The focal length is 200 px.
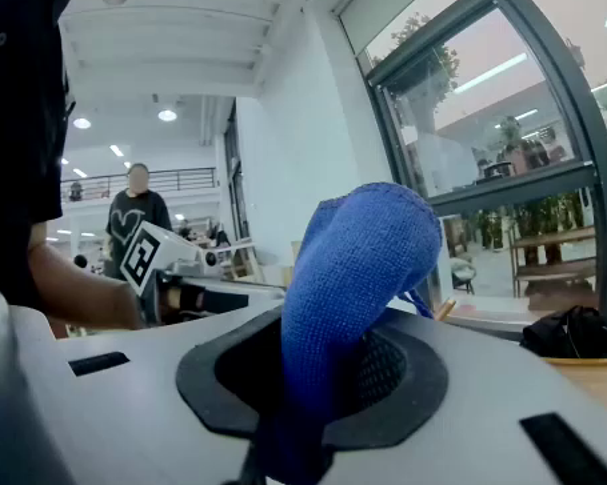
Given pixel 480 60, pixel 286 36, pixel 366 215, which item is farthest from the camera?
pixel 286 36

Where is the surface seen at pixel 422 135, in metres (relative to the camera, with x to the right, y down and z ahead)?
(0.608, -0.529, 0.831)

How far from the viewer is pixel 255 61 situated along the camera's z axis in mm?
1581

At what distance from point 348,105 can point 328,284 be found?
1.11 metres

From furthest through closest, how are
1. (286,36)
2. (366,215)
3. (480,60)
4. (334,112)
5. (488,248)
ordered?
(286,36) > (334,112) > (488,248) > (480,60) > (366,215)

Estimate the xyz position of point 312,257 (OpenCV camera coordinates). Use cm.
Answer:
(0.4, 0.6, 7.9)

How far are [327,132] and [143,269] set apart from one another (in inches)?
43.22

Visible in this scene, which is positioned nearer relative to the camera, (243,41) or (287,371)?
(287,371)

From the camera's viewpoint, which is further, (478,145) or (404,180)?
(404,180)

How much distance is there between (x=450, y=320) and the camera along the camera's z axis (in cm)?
92.7

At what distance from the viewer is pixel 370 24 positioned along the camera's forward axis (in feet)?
2.39

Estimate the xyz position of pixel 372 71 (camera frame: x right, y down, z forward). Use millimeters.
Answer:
(403, -987, 872)

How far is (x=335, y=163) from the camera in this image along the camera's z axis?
40.01 inches

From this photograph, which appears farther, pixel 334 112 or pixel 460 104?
pixel 334 112

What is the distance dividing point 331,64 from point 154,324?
4.271ft

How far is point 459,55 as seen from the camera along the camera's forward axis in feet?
1.66

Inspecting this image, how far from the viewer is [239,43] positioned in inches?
51.08

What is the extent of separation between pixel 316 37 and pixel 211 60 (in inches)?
50.82

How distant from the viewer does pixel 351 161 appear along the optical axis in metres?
0.91

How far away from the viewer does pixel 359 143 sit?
90.0cm

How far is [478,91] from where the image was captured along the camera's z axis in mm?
524

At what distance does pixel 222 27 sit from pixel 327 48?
112.7 centimetres
